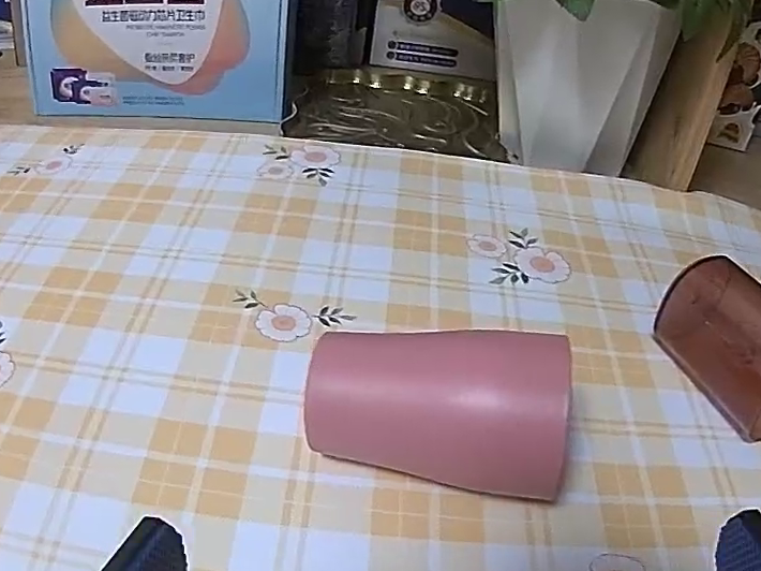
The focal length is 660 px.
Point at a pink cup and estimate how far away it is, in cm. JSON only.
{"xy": [472, 408], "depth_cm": 25.2}
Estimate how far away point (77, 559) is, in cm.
22.8
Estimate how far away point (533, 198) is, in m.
0.501
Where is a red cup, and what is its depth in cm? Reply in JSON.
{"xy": [746, 349], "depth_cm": 32.3}
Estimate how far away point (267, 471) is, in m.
0.280
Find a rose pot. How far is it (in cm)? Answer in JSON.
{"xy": [579, 88], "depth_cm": 50.3}
